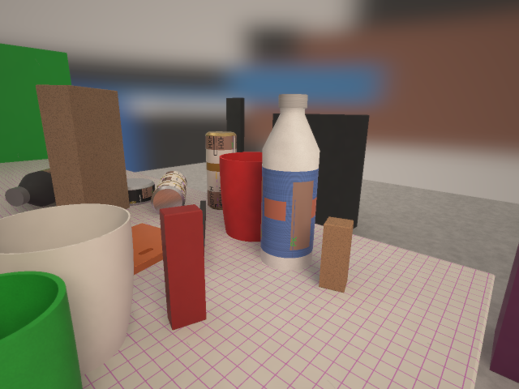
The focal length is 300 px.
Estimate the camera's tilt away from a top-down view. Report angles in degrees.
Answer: About 75°
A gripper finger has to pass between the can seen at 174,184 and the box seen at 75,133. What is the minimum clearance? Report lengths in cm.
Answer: About 4.6 cm
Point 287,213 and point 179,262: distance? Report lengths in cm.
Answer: About 12.8 cm
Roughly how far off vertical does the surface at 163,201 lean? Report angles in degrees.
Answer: About 0°
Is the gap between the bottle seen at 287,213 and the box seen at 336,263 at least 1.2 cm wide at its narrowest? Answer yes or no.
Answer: Yes
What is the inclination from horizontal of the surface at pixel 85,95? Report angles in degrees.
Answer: About 90°
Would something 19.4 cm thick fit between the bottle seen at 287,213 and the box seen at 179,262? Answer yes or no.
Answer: No
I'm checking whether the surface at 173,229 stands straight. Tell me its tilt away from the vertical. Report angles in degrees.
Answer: About 0°
